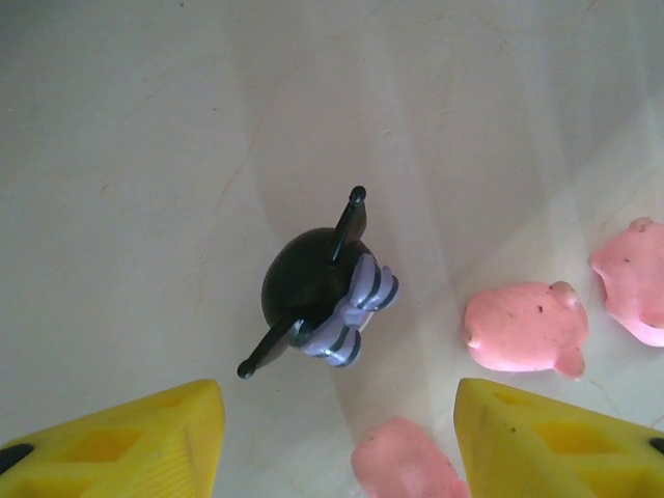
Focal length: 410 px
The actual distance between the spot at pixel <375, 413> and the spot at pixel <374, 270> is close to 0.080 meters.
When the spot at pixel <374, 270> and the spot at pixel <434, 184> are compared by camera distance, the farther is the spot at pixel <434, 184>.
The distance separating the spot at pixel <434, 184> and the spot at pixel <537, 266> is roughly 0.053 meters.
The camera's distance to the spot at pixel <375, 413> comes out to 0.158 meters.
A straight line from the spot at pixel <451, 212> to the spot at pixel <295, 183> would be 0.063 meters long.
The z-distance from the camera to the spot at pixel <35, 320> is 0.155 meters.
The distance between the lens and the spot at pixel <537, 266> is 0.162 meters.
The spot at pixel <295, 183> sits 0.160 meters from the camera.
